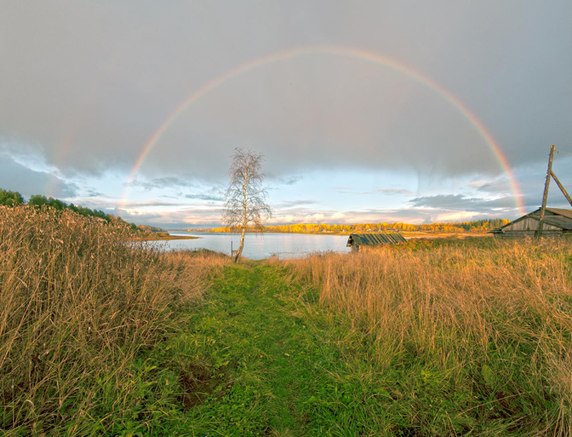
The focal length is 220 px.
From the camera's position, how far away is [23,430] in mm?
1771

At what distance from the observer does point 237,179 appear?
19594 mm

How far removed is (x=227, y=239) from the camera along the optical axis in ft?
167

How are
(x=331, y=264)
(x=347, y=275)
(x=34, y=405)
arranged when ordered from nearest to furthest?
(x=34, y=405), (x=347, y=275), (x=331, y=264)

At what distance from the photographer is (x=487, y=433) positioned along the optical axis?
7.05 ft

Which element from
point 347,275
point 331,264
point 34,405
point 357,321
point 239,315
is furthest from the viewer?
point 331,264

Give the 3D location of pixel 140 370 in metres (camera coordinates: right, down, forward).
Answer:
(-1.82, 1.89, 2.78)

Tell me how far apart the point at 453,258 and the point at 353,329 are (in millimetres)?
8251

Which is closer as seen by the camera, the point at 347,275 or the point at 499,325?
the point at 499,325

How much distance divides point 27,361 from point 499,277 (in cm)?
797

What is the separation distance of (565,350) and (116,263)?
7064 mm

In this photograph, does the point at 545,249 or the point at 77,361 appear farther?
the point at 545,249

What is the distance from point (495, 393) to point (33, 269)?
584 centimetres

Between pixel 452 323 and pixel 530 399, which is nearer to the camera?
pixel 530 399

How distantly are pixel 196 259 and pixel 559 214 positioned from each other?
3213 cm

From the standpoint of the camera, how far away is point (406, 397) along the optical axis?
2.57 m

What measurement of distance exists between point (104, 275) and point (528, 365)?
6063mm

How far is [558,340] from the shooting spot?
2988 millimetres

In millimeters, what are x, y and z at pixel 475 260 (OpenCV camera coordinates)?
(6678, 1490, 7871)

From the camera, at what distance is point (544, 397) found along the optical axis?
8.18ft

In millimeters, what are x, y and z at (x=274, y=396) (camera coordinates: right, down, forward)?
(-140, 2245, 2811)

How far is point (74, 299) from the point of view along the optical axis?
281 centimetres

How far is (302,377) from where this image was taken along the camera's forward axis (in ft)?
10.5
